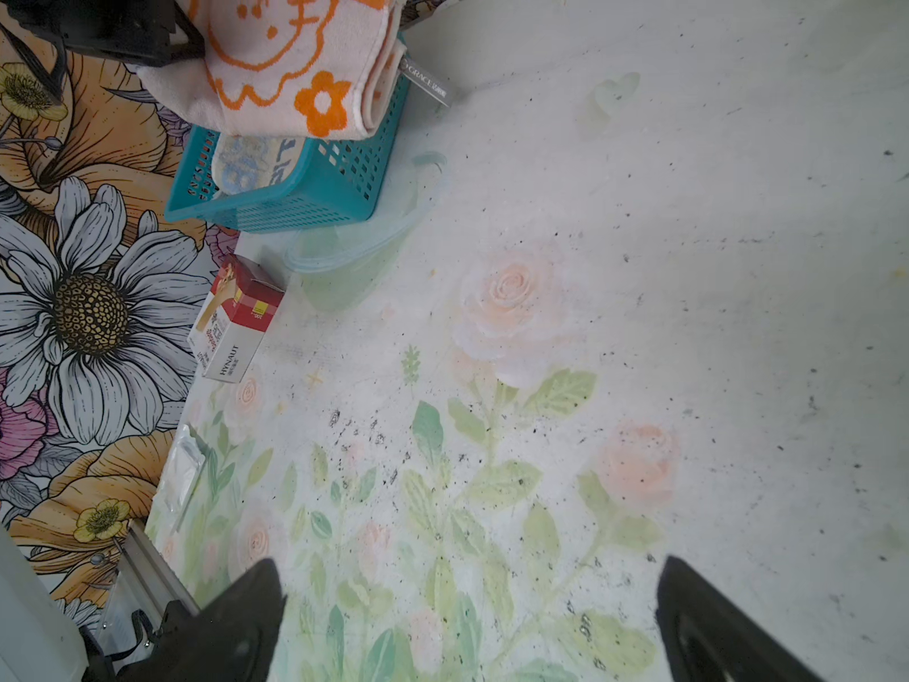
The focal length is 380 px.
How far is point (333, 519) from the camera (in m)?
0.354
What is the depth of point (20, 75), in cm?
46.2
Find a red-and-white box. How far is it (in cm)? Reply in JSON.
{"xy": [242, 302], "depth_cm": 46.8}
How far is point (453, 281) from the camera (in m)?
0.339
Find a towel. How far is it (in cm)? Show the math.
Position in the image: (295, 72)
Opposite edges: (138, 69), (396, 69)
Size in pixels = 396 − 138 = 258 px
Actual size ≈ 21.9 cm
Depth = focal length × actual size ÷ size in pixels = 380 × 21.9 ÷ 258 = 32.3 cm
